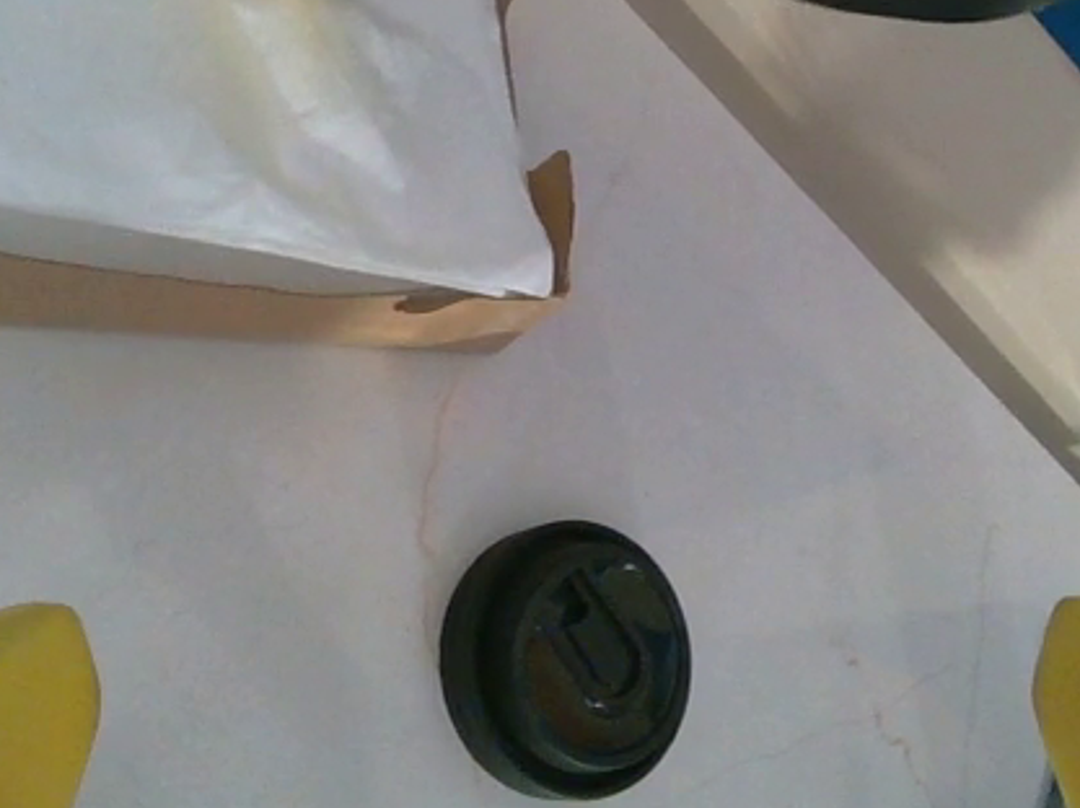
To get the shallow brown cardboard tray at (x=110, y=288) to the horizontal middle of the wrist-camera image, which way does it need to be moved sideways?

right

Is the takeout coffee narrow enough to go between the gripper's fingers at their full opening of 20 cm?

yep

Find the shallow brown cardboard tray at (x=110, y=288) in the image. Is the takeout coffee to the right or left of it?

right

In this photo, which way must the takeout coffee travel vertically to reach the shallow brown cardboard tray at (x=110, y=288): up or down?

up

